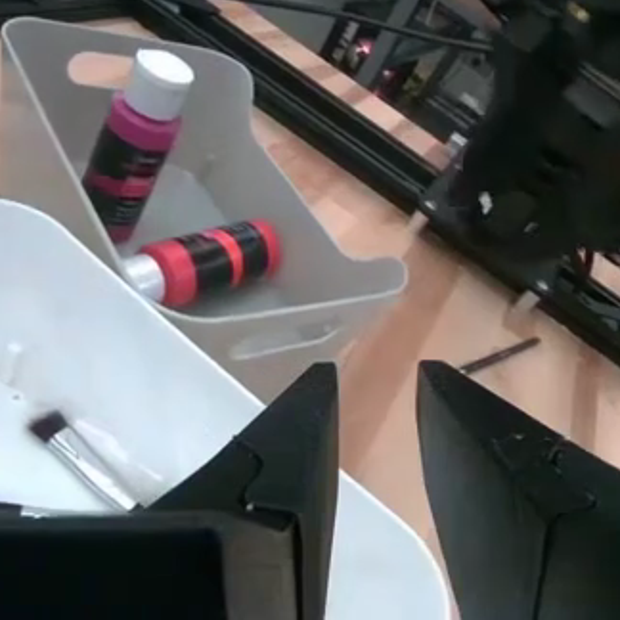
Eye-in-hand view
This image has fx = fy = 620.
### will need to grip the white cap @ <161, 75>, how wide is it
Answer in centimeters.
~2.6 centimeters

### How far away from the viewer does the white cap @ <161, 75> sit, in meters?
~0.272 meters

